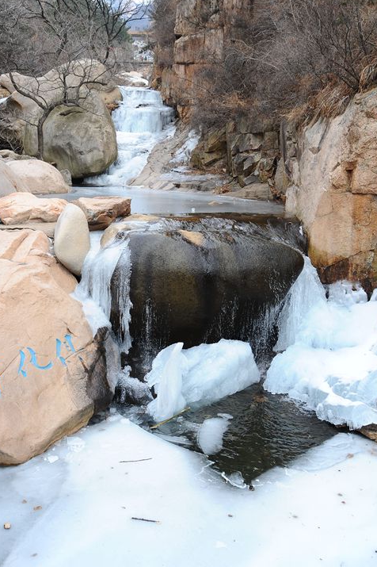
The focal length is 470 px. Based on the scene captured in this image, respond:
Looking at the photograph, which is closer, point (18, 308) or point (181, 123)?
point (18, 308)

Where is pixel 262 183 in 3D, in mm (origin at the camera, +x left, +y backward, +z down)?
(-1591, -10005, -2148)

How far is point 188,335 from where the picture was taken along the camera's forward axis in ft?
15.9

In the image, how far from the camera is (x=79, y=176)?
12.1m

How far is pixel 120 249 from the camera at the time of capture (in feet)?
15.7

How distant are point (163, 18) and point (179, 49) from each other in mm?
3678

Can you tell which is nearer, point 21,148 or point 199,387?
point 199,387

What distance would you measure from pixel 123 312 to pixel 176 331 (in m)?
0.57

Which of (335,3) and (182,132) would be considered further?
(182,132)

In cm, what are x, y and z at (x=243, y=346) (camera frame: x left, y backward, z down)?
(-55, -472, 63)

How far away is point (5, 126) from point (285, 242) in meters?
9.93

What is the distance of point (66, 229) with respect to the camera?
4.68 m

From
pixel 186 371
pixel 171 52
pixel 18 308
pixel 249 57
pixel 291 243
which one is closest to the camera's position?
pixel 18 308

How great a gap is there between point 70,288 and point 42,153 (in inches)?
330

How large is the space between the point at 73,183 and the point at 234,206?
5.76 m

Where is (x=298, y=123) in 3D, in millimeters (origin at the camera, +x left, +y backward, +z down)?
(-1697, -7124, -2460)

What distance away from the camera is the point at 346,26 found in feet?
19.4

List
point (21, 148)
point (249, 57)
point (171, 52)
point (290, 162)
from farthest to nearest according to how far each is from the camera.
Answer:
point (171, 52) → point (21, 148) → point (249, 57) → point (290, 162)

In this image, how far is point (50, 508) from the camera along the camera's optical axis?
119 inches

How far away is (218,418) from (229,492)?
0.94m

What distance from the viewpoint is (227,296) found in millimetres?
4888

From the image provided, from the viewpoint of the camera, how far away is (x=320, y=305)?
16.9ft

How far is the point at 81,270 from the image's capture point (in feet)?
15.7
